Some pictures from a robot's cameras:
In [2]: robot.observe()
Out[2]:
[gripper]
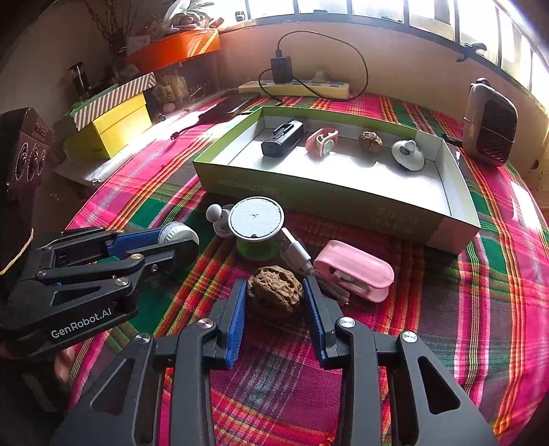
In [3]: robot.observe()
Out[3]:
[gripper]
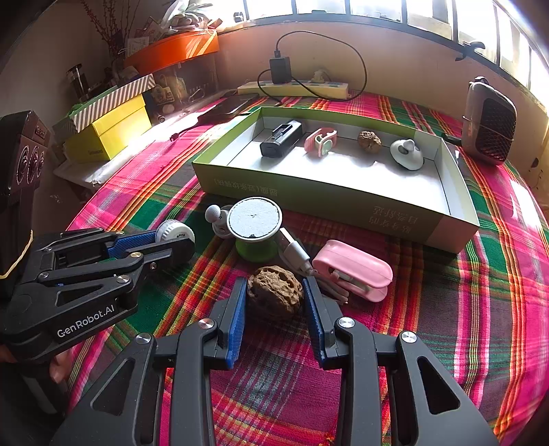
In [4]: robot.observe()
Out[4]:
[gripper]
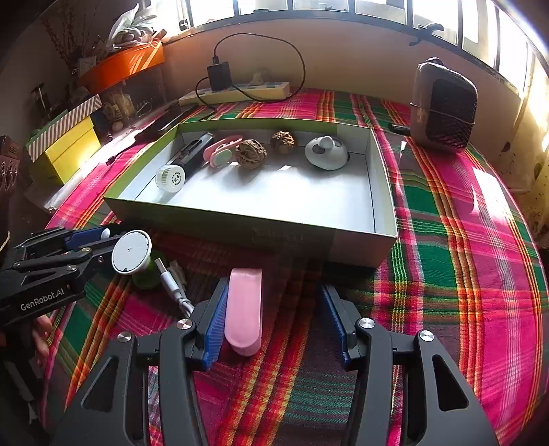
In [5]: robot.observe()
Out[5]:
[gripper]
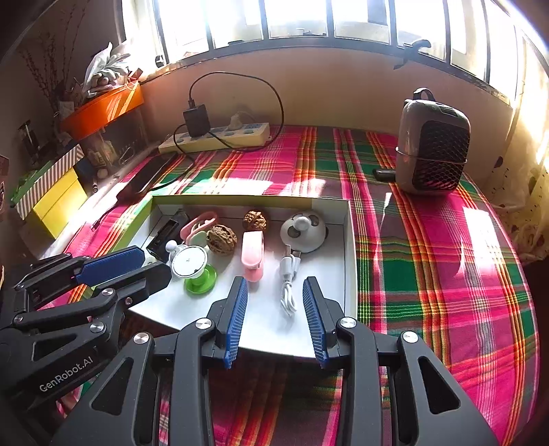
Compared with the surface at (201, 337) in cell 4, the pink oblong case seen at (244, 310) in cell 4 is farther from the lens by three centimetres.
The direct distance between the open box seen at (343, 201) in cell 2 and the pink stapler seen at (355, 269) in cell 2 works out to five centimetres.
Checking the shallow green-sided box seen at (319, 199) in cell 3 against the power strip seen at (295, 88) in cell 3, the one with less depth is the shallow green-sided box.
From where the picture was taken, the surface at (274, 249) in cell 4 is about fourteen centimetres away.
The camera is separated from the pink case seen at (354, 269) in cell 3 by eleven centimetres.
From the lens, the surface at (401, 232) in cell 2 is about fourteen centimetres away.
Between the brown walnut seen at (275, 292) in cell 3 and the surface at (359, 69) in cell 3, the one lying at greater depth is the surface at (359, 69) in cell 3.
